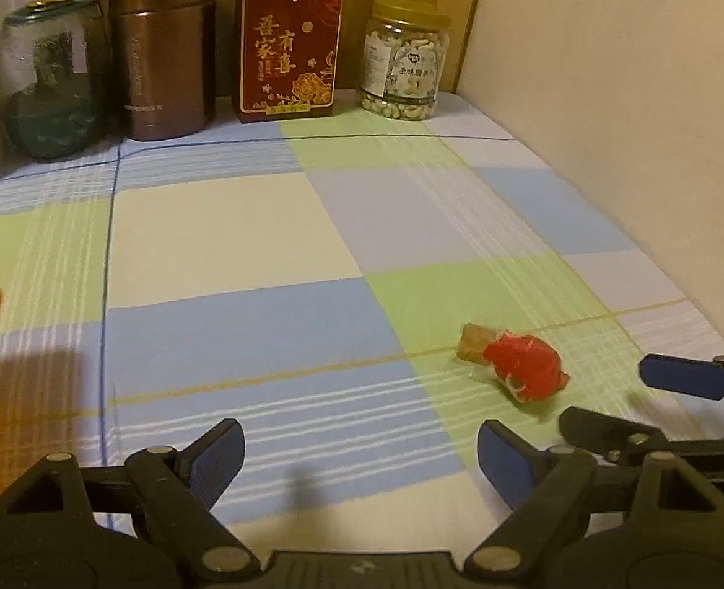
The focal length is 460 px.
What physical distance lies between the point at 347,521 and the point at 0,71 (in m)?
0.49

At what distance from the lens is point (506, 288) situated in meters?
0.32

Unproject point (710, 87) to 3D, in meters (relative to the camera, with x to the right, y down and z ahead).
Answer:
(0.306, -0.186, 0.289)

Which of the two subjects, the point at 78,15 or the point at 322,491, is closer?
the point at 322,491

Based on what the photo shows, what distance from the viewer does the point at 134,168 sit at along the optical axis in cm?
38.4

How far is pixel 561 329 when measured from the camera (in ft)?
0.98

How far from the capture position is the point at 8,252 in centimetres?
28.3

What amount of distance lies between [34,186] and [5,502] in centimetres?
40.0

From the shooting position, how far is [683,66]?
1.013 ft

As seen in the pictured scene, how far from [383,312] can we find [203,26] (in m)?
0.34

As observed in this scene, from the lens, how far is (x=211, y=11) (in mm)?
382

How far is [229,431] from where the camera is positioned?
12.9 cm

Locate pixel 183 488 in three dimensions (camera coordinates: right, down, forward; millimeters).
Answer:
(-34, 37, 79)

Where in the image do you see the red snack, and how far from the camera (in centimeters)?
(520, 364), 22.5 centimeters

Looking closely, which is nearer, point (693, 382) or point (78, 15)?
point (693, 382)

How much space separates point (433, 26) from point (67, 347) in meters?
0.48

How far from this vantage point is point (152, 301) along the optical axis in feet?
0.89
